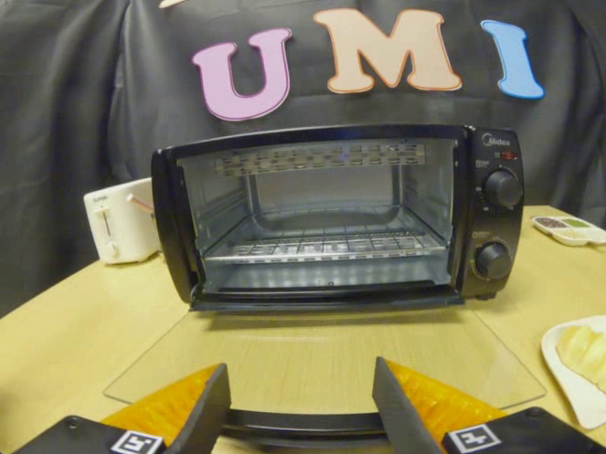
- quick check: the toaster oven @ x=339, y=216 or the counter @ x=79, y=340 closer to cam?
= counter
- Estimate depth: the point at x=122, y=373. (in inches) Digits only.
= 8.7
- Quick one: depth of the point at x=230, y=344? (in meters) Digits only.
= 0.265
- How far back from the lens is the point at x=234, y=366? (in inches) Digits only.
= 9.2
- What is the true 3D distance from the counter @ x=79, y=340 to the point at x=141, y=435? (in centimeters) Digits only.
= 32.8
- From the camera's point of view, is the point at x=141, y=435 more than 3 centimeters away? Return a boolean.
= true
